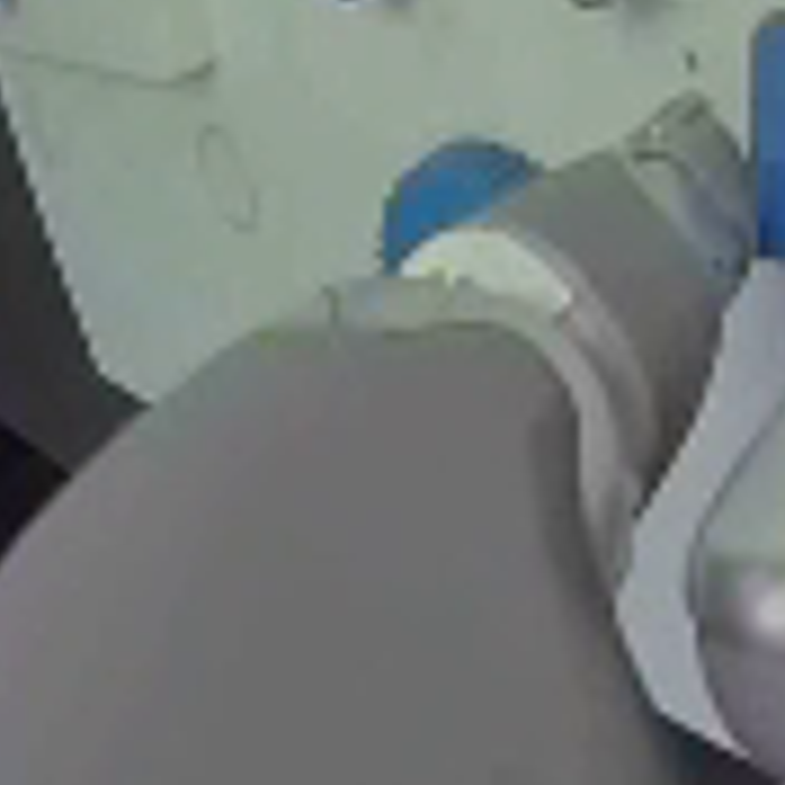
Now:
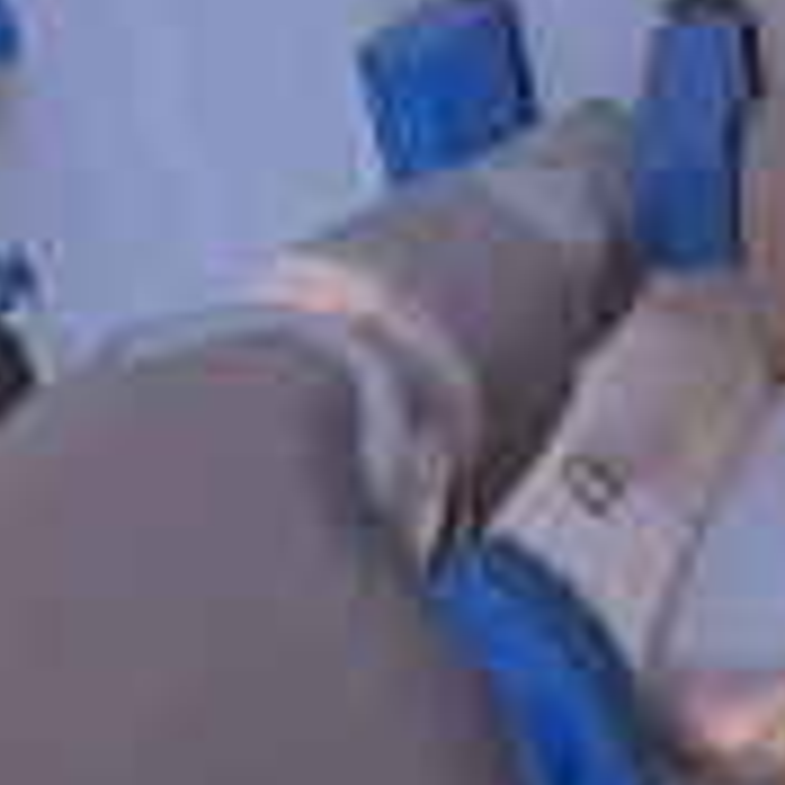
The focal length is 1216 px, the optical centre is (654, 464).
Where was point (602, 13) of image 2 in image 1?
out of view
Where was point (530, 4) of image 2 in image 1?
out of view
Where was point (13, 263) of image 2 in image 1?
out of view
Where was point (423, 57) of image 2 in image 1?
out of view
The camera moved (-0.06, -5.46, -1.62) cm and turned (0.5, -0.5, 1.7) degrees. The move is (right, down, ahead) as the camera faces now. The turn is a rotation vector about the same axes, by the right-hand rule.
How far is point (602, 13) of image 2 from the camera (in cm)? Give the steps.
Match in image 1: out of view, so can't triangulate
Estimated depth ≈ 14.3 cm
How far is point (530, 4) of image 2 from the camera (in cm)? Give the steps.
Match in image 1: out of view, so can't triangulate
Estimated depth ≈ 14.9 cm
